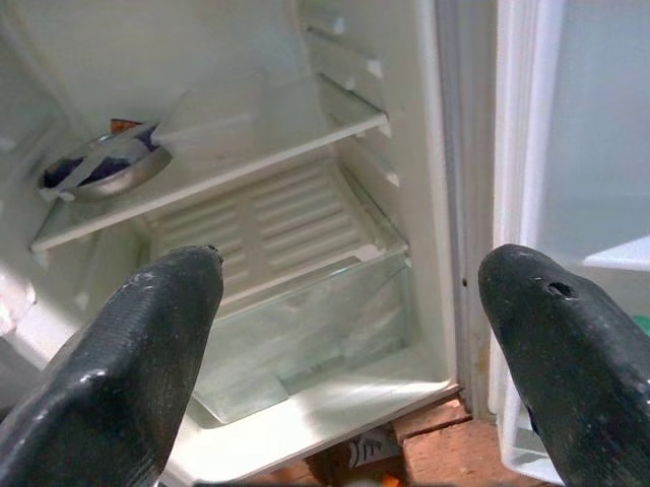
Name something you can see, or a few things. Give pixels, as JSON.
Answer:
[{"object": "clear drawer", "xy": [306, 324]}]

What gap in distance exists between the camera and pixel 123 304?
0.066 meters

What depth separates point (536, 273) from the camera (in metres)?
0.078

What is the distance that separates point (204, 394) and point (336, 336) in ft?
0.660

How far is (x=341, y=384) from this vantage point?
63.6cm

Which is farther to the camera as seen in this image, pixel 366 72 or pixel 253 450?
pixel 253 450

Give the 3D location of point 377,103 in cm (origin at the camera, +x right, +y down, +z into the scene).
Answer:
(5.3, -14.6, 43.6)

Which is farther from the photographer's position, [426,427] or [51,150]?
[426,427]

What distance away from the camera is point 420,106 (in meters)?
0.352

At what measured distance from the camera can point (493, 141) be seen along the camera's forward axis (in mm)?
242

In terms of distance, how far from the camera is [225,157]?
1.370 ft

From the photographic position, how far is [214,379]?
56.9 centimetres

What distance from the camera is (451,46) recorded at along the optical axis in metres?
0.289

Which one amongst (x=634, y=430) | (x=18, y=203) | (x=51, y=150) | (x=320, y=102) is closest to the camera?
(x=634, y=430)

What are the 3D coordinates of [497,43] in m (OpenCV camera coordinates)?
(0.086, -0.101, 0.209)

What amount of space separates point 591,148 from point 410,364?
446mm

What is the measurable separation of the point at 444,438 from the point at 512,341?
22.86 inches

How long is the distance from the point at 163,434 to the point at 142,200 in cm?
38.2
